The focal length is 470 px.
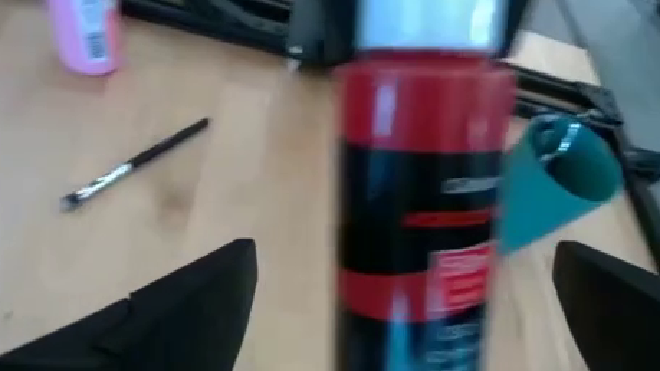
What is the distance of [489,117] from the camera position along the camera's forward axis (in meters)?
0.08

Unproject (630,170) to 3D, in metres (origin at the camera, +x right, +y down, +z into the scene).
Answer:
(0.364, -0.018, 0.535)

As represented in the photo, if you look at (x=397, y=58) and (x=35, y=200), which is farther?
(x=35, y=200)

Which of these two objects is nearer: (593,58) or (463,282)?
(463,282)

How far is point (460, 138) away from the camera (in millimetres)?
77

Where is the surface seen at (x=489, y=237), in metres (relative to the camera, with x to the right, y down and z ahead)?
(0.030, 0.010, 0.085)

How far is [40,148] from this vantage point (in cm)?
37.1

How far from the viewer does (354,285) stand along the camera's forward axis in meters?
0.09

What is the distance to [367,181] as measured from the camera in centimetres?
8.2

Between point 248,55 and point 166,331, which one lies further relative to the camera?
point 248,55

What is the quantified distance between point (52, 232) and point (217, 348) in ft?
1.00

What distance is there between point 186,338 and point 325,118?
0.40m

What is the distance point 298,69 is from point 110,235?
250 millimetres

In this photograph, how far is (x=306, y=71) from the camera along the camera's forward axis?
499mm

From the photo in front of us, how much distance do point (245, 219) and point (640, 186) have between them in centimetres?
46.3

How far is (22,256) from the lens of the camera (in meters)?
0.33

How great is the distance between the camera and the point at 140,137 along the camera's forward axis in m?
0.40

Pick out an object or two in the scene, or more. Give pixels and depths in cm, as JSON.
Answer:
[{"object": "bottle", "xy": [422, 256], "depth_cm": 8.1}]
